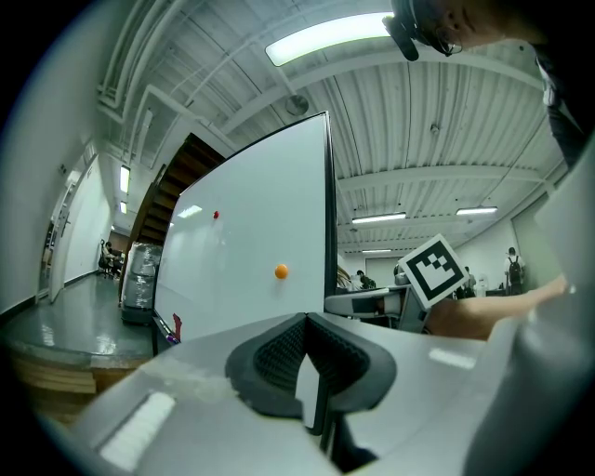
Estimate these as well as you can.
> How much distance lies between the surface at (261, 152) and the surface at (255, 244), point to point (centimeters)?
35.6 cm
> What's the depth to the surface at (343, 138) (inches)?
57.9 in
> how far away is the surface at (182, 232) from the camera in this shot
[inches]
23.5 in
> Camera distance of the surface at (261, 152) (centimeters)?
46.0 cm
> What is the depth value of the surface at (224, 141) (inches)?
51.8 in
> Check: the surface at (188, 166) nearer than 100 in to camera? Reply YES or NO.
YES
